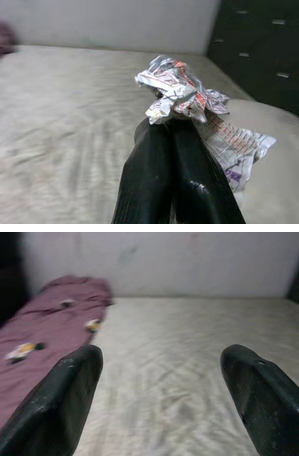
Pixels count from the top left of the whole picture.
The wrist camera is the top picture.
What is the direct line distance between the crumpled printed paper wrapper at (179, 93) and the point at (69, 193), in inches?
18.0 inches

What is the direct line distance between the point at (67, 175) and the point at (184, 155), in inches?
19.3 inches

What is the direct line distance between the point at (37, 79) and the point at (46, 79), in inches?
1.4 inches

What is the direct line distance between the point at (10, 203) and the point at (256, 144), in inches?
20.0 inches

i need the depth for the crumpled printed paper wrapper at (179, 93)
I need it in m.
0.078 meters

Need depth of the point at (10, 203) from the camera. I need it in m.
0.409 meters

